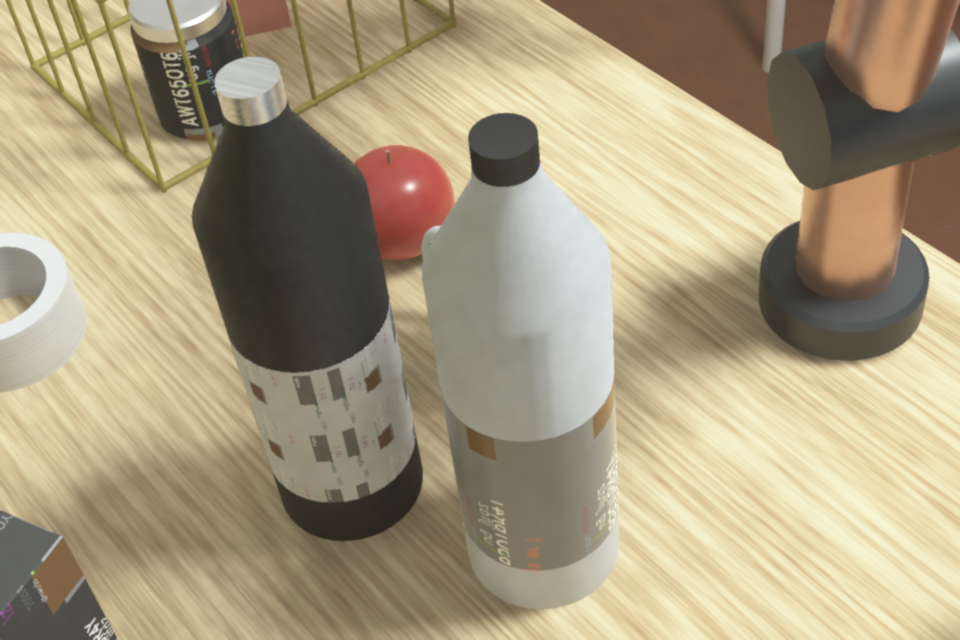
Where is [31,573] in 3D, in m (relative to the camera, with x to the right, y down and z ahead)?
(-0.204, 0.115, 0.661)

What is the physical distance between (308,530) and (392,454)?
81 millimetres

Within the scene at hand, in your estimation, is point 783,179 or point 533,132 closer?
point 533,132

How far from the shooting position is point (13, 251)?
990mm

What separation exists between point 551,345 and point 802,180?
256 millimetres

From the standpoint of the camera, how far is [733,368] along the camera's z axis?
0.923 metres

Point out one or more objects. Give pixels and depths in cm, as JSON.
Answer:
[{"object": "jar", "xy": [168, 64], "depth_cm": 105.9}]

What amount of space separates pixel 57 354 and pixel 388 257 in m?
0.229

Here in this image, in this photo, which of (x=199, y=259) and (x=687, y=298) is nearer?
(x=687, y=298)

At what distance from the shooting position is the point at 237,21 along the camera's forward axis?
104.0cm

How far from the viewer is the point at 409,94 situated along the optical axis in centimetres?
113.5

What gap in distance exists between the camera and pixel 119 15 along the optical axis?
48.85 inches

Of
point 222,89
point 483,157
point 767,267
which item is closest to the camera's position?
point 483,157

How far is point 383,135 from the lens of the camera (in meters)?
1.105

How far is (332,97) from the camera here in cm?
114.1

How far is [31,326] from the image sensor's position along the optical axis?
3.073ft

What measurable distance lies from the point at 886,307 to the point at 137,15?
0.562m

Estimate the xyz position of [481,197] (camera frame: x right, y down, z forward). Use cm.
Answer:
(0.1, -5.3, 63.0)
